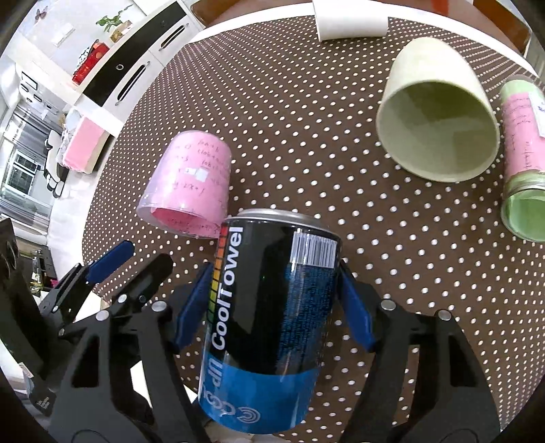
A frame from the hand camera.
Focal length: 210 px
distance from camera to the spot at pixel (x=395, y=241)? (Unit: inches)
About 4.9 in.

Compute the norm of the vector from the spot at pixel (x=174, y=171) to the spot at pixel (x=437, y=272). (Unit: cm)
I'd say 19.5 cm.

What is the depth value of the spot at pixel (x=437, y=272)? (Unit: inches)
Close to 4.2 in.

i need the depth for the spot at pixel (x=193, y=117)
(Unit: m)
Somewhere near 0.234 m.

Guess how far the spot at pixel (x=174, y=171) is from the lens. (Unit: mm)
That's 132 mm.

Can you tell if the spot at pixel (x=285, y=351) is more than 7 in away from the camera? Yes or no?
no

